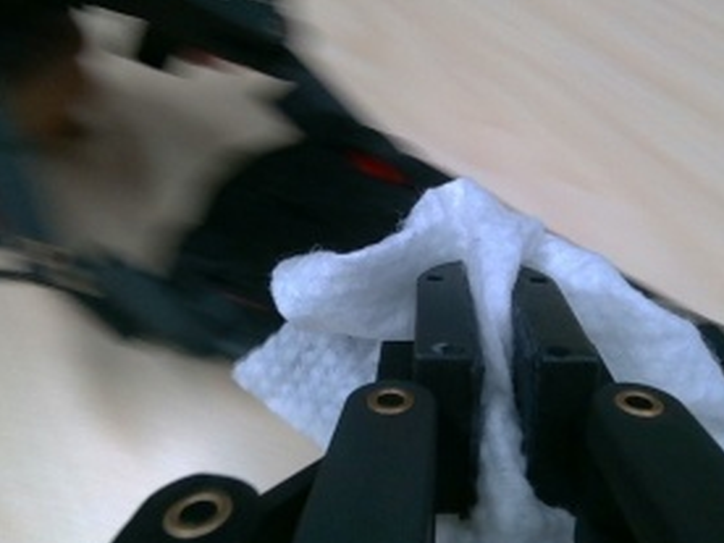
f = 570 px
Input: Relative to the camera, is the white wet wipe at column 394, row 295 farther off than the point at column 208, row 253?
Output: no
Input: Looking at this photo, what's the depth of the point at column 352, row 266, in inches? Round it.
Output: 4
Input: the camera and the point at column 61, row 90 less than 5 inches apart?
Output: no
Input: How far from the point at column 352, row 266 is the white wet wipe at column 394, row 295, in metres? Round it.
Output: 0.01
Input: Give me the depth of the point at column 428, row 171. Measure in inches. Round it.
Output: 6
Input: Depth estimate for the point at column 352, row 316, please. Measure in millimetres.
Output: 99
